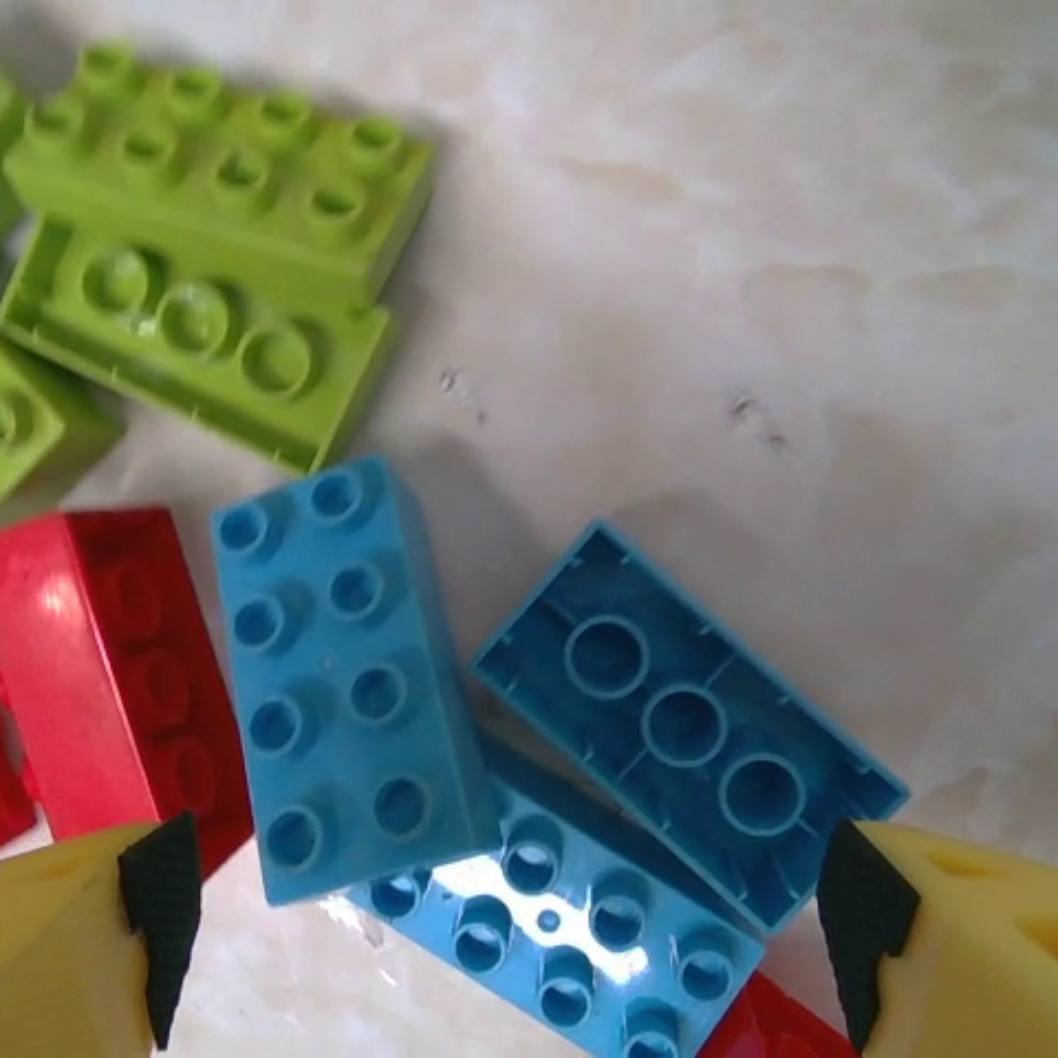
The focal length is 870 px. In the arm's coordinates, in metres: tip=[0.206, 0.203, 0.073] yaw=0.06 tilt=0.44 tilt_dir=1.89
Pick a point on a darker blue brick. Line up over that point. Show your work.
Darker blue brick: at (688, 730)
Going straight down, the gripper lands at: (536, 759)
Gap right in the image ≈ 0.023 m
Gap up in the image ≈ 0.004 m
Image right, in the arm's axes = (cos(yaw), sin(yaw)) = (cos(0.06), sin(0.06)) = (0.998, 0.060)
Image up, in the arm's axes = (-sin(yaw), cos(yaw)) = (-0.060, 0.998)
Move = gap right × image right + gap up × image up = 0.023 × (0.998, 0.060) + 0.004 × (-0.060, 0.998) = (0.023, 0.005) m
Goal = tip + move = (0.206, 0.203) + (0.023, 0.005) = (0.229, 0.208) m
Distance to move = √(0.023² + 0.005²) = 0.024 m
Already lined up (within 0.02 m)? 0.024 ≥ 0.02, so no
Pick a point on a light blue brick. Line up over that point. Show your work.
Light blue brick: at (349, 673)
Going straight down, the gripper lands at: (536, 759)
Gap right in the image ≈ -0.027 m
Gap up in the image ≈ 0.015 m
Image right, in the arm's axes = (cos(yaw), sin(yaw)) = (cos(0.06), sin(0.06)) = (0.998, 0.060)
Image up, in the arm's axes = (-sin(yaw), cos(yaw)) = (-0.060, 0.998)
Move = gap right × image right + gap up × image up = -0.027 × (0.998, 0.060) + 0.015 × (-0.060, 0.998) = (-0.028, 0.013) m
Goal = tip + move = (0.206, 0.203) + (-0.028, 0.013) = (0.178, 0.216) m
Distance to move = √((-0.028)² + 0.013²) = 0.031 m
Already lined up (within 0.02 m)? 0.031 ≥ 0.02, so no
